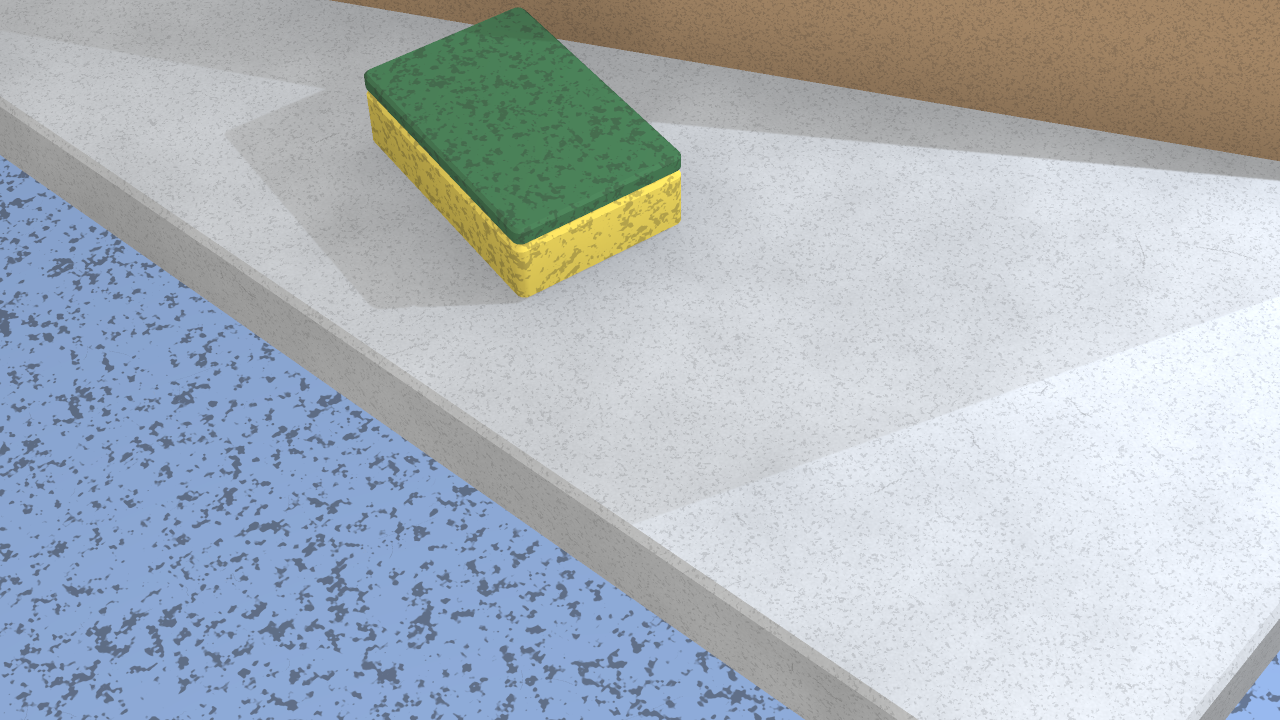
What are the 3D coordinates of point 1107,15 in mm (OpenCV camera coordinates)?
(135, -99, 576)

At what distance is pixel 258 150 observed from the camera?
0.61 metres

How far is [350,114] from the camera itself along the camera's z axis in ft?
2.02

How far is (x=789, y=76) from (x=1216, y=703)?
24.5 cm

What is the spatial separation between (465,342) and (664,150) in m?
0.08

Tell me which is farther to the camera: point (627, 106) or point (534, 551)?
point (534, 551)

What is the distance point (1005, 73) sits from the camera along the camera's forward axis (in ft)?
1.97

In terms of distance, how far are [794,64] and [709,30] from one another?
0.093ft

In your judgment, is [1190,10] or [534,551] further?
[534,551]

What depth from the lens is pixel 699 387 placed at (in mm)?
537

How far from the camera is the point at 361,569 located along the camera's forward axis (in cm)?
141.1

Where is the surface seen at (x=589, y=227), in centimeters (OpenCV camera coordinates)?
(-1.4, -3.7, 55.5)

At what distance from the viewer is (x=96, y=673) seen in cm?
135.4

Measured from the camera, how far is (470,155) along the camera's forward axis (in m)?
0.56

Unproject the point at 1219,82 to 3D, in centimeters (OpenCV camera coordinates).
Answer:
(16.9, -8.1, 58.2)

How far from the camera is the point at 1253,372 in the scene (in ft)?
1.76

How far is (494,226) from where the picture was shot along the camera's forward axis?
552 mm

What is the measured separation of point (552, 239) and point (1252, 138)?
21.2cm

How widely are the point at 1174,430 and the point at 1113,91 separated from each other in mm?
121

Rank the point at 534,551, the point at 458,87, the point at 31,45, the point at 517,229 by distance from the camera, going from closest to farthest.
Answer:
1. the point at 517,229
2. the point at 458,87
3. the point at 31,45
4. the point at 534,551

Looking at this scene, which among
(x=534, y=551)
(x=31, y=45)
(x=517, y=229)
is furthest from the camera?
(x=534, y=551)

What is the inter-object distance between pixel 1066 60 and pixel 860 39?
0.06 metres

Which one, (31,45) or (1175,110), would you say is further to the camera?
(31,45)
